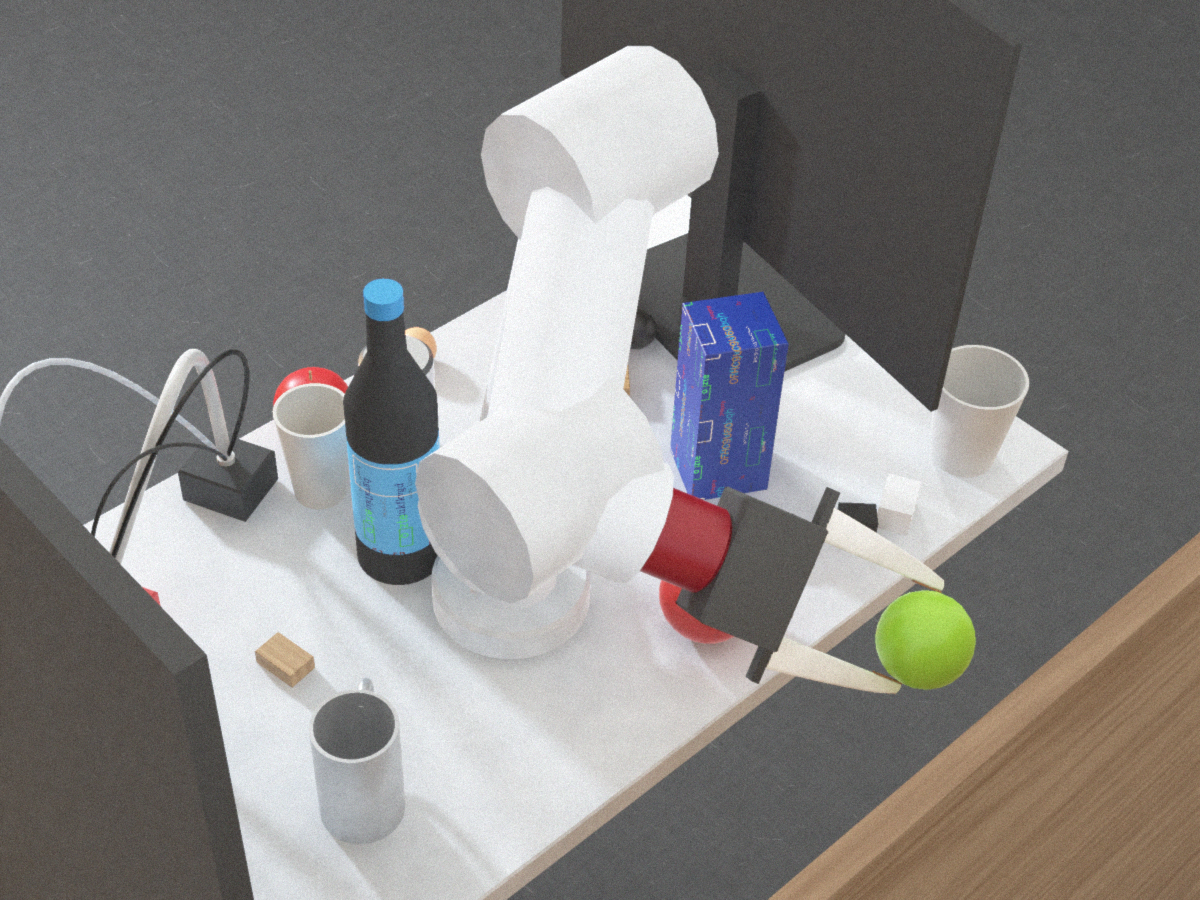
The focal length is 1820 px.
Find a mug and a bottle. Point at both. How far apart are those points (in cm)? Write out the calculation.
Mug: at (363, 784), depth ≈ 134.1 cm
Bottle: at (389, 444), depth ≈ 145.5 cm
Difference in the image plane ≈ 25.1 cm
Depth difference = 145.5 - 134.1 = 11.4 cm
Distance = √(difference in the image plane² + depth difference²) = √(25.1² + 11.4²) = 27.6 cm
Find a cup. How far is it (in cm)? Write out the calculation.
Location: (314, 454)
Edges: (307, 384), (315, 508)
Size in pixels = √((315 - 307)² + (508 - 384)²) = 124 px
Real size ≈ 11.2 cm
Depth = focal length × real size / size in pixels = 1820 × 11.2 / 124 = 164.4 cm
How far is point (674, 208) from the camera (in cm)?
196.2
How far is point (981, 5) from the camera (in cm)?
358.6
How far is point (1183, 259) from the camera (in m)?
3.049
